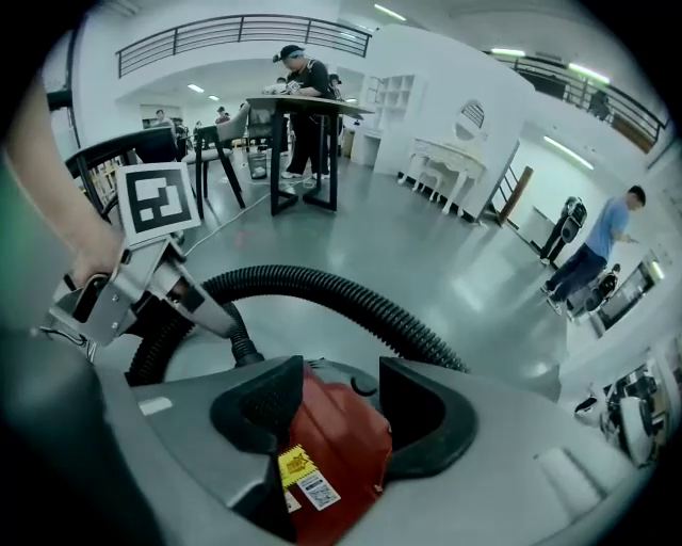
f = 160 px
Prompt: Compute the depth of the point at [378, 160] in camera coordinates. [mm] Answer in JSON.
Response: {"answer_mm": 2397}

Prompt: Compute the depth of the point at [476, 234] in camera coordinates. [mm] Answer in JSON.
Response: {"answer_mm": 1585}

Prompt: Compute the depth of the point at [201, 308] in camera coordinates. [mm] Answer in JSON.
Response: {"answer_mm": 124}

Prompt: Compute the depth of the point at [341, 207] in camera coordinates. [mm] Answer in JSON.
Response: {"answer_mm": 1342}

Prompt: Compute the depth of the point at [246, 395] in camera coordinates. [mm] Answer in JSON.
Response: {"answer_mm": 54}

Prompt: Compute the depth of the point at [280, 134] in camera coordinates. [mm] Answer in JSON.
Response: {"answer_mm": 758}

